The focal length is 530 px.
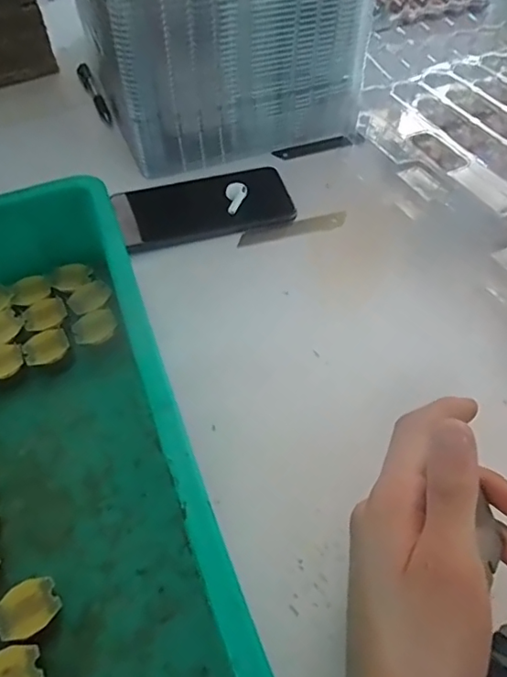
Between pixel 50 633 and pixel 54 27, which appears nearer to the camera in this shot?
pixel 50 633

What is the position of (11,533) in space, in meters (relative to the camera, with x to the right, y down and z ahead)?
(-0.138, 0.111, 0.304)

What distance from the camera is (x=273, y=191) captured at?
1.608ft

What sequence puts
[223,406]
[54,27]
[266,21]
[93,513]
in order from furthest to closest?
[54,27]
[266,21]
[223,406]
[93,513]

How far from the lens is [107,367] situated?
37.1cm

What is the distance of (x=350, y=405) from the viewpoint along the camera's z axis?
36.2 centimetres

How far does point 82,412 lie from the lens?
1.155 ft

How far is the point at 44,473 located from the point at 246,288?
0.660 ft

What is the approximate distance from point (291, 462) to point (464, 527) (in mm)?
147

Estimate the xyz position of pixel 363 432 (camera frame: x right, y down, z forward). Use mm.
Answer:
(72, 62, 349)

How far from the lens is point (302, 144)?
54.3 cm

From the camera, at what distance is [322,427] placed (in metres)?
0.35

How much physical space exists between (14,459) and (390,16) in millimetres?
712

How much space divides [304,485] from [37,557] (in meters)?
0.16

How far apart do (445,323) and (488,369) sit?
48mm

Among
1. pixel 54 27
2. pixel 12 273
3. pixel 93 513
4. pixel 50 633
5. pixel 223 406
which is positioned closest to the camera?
pixel 50 633

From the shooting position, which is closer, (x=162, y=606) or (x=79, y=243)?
(x=162, y=606)

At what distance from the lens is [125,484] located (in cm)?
32.1

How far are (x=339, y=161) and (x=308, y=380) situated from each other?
10.15 inches

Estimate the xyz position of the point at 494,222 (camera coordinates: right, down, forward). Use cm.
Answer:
(19.3, -9.3, 42.7)

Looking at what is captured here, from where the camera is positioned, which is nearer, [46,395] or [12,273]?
[46,395]

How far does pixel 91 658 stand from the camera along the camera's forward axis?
0.27m

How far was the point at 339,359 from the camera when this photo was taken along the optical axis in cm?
38.3
